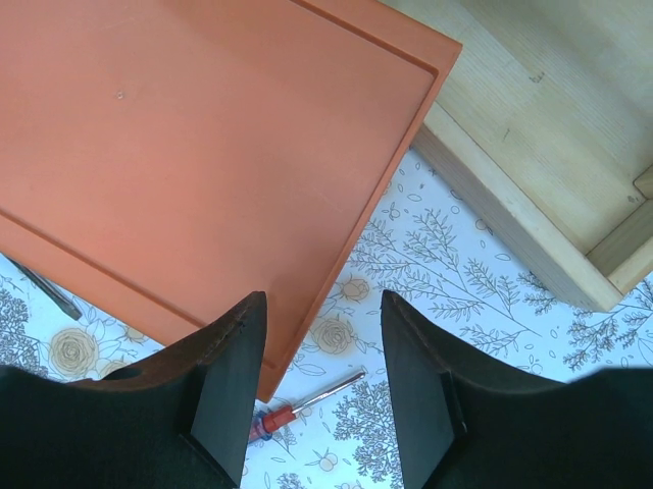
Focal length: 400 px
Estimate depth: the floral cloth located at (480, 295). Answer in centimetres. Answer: 30.1
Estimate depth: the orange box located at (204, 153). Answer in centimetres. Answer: 16.3
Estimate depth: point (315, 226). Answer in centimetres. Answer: 16.2
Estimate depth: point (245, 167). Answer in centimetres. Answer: 16.3
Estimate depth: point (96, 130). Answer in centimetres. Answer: 16.5
